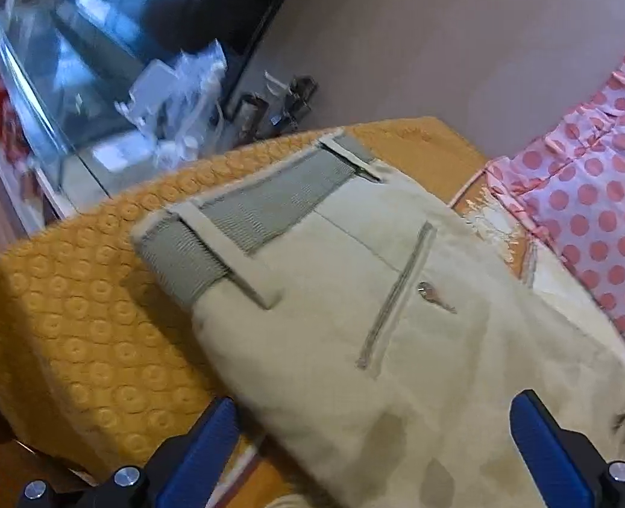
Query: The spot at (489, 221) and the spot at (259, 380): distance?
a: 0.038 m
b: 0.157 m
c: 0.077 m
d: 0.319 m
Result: d: 0.319 m
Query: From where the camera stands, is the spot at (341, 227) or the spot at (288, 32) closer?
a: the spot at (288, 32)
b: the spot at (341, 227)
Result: b: the spot at (341, 227)
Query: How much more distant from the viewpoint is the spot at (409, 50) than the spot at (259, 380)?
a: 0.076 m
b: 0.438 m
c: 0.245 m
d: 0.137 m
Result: b: 0.438 m
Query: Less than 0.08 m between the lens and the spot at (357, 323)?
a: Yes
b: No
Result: b: No
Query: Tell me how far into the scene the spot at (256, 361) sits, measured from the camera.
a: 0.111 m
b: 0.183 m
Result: a: 0.111 m
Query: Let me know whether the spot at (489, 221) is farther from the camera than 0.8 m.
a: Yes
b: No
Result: b: No
